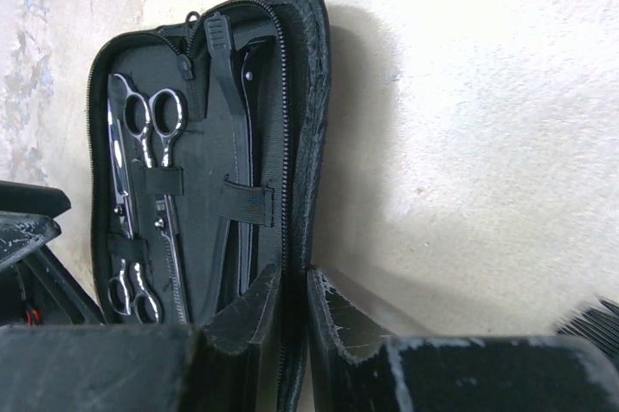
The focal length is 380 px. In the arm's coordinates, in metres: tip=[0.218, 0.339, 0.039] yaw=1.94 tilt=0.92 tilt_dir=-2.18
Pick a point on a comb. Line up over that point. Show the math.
Comb: at (618, 330)
Spot straight below the gripper: (331, 263)
Offset right in the picture ≈ 0.100 m
Offset up in the picture ≈ -0.007 m
Picture right, in the arm's axes = (cos(yaw), sin(yaw)) = (cos(1.94), sin(1.94)) = (-0.361, 0.933)
Picture up, in the arm's axes = (-sin(yaw), cos(yaw)) = (-0.933, -0.361)
Move = offset right × picture right + offset up × picture up = 0.100 × (-0.361, 0.933) + (-0.007) × (-0.933, -0.361) = (-0.030, 0.096) m
New position = tip + move = (0.218, 0.339) + (-0.030, 0.096) = (0.188, 0.435) m
Distance to move = √((-0.030)² + 0.096²) = 0.101 m
Lined up to begin with (within 0.02 m)? 0.101 ≥ 0.02, so no
